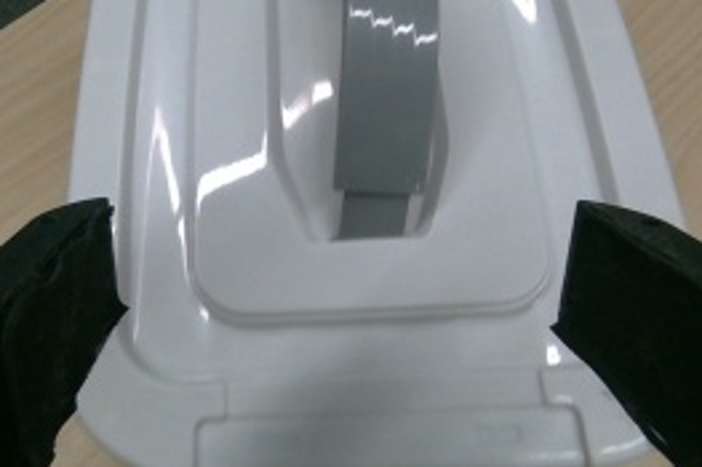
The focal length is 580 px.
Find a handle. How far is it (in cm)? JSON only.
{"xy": [383, 54], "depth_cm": 14.8}
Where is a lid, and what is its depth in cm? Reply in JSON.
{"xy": [164, 150], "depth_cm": 17.5}
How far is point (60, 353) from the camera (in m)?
0.079
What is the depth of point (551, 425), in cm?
14.5
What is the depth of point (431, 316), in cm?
15.9
